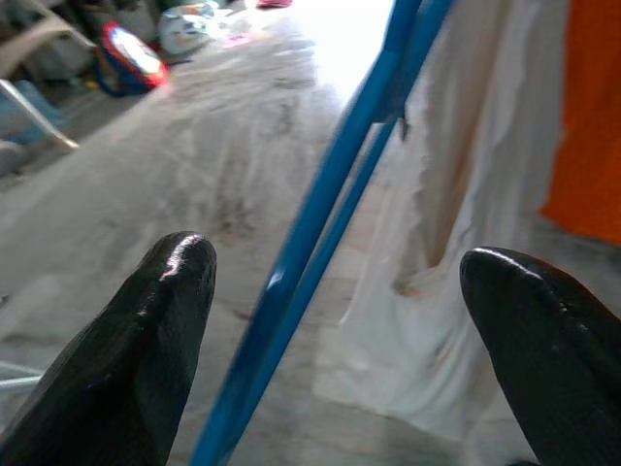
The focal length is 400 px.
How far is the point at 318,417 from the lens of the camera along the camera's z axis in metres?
0.726

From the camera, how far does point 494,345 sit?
3.51 inches

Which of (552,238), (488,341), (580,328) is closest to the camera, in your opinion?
(580,328)

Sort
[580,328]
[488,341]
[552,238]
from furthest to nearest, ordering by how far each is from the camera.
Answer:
1. [552,238]
2. [488,341]
3. [580,328]

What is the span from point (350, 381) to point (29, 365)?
74.7 cm

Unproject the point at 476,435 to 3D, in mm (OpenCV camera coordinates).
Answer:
(270, 341, 657)

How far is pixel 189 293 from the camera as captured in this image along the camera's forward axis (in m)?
0.080

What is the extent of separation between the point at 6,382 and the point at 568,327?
79.4 centimetres

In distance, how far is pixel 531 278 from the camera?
0.076 m

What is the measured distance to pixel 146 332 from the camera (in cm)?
6.2

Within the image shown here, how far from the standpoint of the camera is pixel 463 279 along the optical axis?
0.106 m

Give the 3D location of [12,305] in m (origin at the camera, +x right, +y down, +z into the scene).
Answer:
(-0.817, 0.196, 1.046)

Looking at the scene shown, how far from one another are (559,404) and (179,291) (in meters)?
0.071

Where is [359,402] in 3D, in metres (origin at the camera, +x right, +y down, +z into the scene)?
(0.081, 0.316, 0.730)

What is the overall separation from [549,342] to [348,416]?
0.722 meters

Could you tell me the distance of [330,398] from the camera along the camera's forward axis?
29.38 inches

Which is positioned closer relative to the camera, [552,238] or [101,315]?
[101,315]

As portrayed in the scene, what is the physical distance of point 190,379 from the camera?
85 mm

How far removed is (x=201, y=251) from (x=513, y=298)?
0.069 meters

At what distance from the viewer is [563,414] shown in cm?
6.7

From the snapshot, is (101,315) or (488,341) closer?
(101,315)

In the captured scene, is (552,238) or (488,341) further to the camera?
(552,238)
